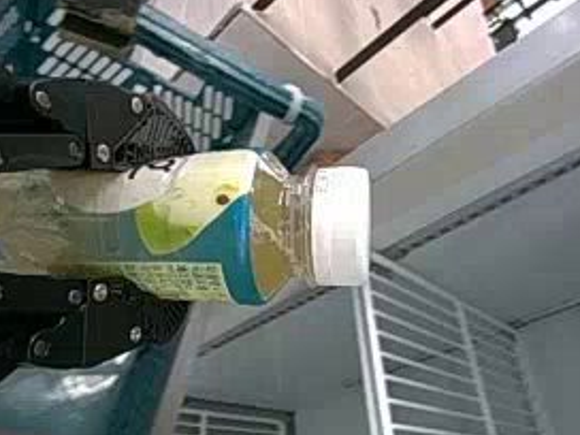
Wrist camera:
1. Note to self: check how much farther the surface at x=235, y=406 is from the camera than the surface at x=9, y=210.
59.1 cm.
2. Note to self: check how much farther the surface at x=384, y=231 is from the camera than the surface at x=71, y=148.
23.7 cm.
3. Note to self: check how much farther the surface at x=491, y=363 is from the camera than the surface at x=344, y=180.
37.7 cm.
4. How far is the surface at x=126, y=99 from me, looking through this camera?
15.7 cm.
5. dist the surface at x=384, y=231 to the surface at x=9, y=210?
27.1 cm.
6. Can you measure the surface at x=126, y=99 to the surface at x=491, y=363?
51.6 cm.
